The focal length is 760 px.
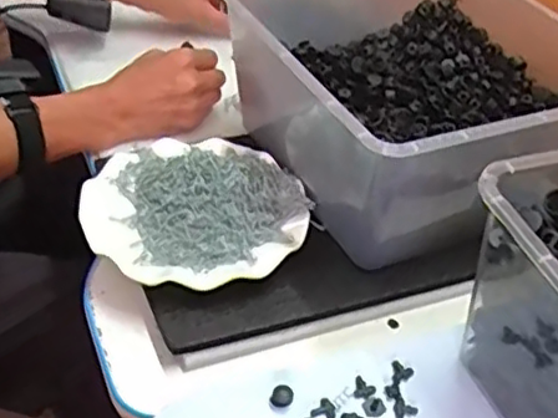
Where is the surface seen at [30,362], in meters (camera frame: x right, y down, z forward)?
(-0.267, 0.166, 0.830)

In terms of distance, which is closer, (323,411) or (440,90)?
(323,411)

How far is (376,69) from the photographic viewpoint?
794 millimetres

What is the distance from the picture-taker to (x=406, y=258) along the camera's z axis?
636 millimetres

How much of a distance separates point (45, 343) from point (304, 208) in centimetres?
35.1

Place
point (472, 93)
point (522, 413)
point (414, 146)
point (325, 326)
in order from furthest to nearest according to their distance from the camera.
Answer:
1. point (472, 93)
2. point (325, 326)
3. point (414, 146)
4. point (522, 413)

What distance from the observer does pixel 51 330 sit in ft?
2.696

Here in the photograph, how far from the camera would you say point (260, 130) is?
76.1 centimetres

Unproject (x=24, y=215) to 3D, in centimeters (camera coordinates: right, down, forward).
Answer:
(-32.7, 0.9, 100.1)

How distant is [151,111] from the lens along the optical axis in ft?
2.428

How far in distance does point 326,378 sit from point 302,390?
0.063 feet

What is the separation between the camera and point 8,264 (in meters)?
0.841

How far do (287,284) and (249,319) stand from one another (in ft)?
0.144

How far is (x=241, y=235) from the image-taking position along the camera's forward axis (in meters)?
0.628

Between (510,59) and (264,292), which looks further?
(510,59)

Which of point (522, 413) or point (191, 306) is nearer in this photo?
point (522, 413)

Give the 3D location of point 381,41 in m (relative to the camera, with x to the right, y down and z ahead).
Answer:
(0.109, -0.177, 0.806)

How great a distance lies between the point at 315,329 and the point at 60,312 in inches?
13.74

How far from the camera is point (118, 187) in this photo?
2.185 feet

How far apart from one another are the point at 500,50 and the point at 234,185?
0.332 m

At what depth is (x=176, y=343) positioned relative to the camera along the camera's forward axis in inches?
21.88

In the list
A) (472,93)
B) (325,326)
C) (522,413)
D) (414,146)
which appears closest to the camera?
(522,413)

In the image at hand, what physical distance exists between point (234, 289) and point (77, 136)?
0.238 m
